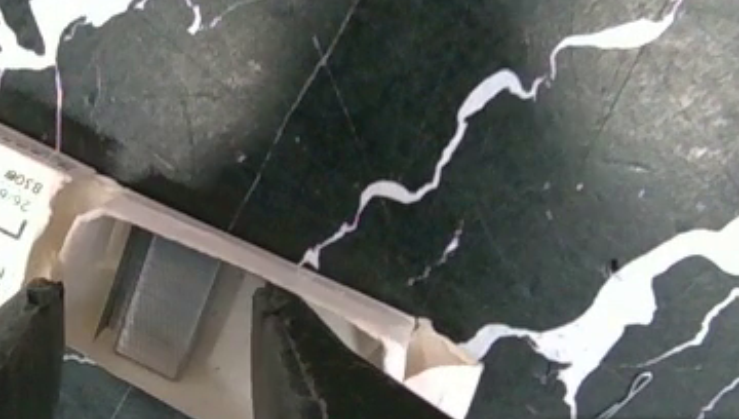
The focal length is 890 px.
**Question:** Pixel (327, 341) and pixel (717, 70): which of them is farther from the lens?
**Answer:** I think pixel (717, 70).

**Question:** What's the range from the camera to pixel (600, 62) in mm?
**Answer:** It's 136mm away.

**Question:** Pixel (446, 81) — depth in mm?
**Answer:** Somewhere near 140mm.

**Question:** Quick one: depth of pixel (343, 77) in mm?
**Answer:** The camera is 141mm from pixel (343, 77).

**Question:** Find the distance between pixel (282, 210) and the camera. Use mm.
**Answer:** 148mm from the camera.

